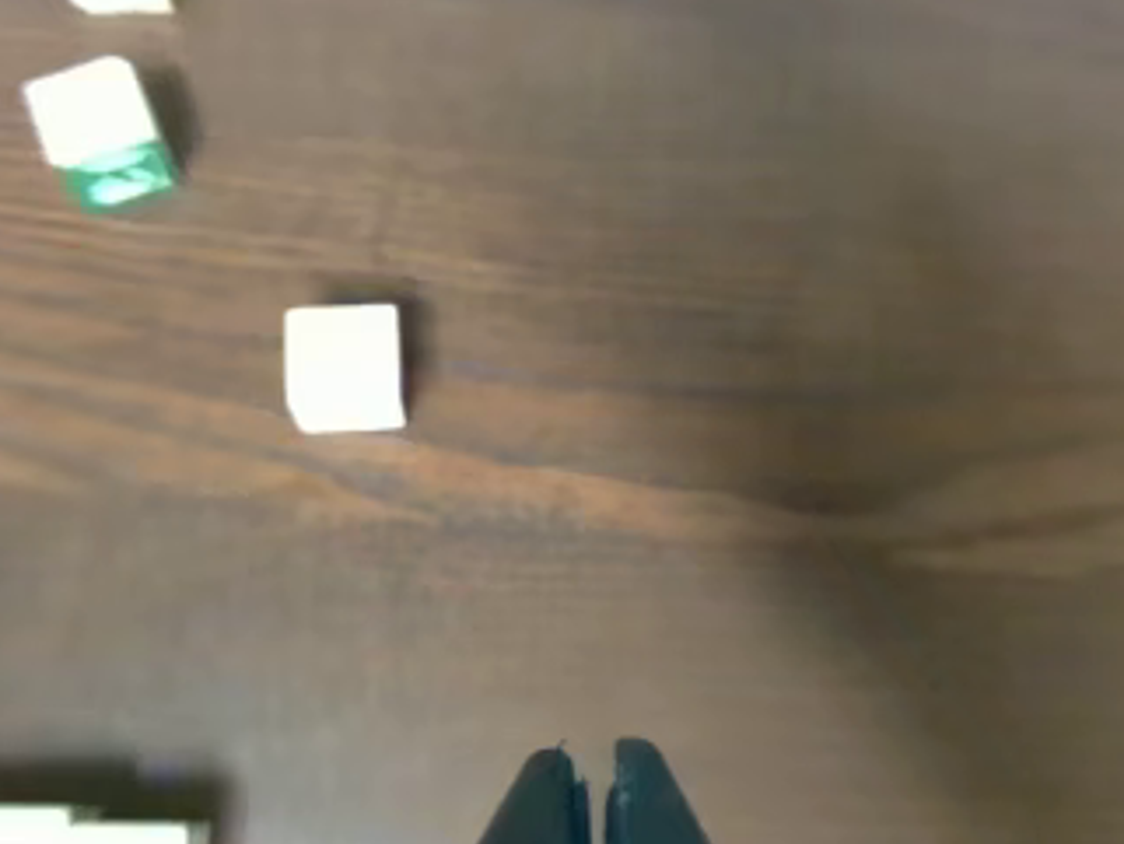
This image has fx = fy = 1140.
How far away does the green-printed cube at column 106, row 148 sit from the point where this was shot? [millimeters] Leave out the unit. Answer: 338
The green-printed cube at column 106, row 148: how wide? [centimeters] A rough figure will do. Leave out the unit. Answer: 3
